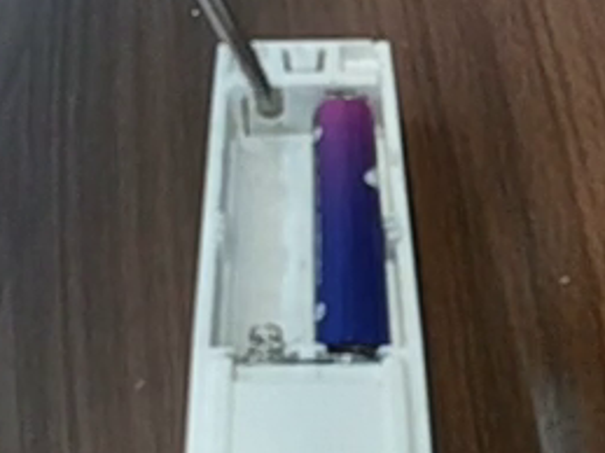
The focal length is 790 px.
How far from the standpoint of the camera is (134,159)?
190mm

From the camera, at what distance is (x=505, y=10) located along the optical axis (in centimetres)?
13.8

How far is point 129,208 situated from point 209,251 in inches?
3.35

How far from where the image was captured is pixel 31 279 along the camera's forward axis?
0.202 meters

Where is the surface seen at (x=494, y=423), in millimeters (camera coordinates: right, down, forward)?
(29, 31, 116)

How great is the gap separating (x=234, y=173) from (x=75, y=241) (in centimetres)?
9.2

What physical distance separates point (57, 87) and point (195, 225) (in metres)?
0.085

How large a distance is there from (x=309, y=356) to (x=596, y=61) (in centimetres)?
7.0

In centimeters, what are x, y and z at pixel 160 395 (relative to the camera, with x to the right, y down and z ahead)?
(-3.0, 3.6, 16.0)

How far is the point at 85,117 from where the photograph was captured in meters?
0.210

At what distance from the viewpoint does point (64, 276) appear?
0.193 meters

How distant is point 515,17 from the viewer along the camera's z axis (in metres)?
0.136

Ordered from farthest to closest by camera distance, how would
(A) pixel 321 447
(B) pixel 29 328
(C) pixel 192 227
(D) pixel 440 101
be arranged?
(B) pixel 29 328 > (C) pixel 192 227 > (D) pixel 440 101 > (A) pixel 321 447

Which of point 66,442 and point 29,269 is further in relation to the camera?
point 29,269

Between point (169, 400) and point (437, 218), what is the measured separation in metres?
0.068

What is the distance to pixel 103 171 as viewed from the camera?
19.7 centimetres

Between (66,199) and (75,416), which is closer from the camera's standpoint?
(75,416)

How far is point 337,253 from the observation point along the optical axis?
10.5cm

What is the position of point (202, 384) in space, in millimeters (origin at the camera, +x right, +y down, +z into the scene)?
(-12, 19, 94)

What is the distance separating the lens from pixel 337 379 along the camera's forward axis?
9.4cm

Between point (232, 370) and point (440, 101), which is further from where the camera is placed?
point (440, 101)

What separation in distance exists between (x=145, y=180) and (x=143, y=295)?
0.029 metres

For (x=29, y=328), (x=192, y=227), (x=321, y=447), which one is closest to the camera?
(x=321, y=447)
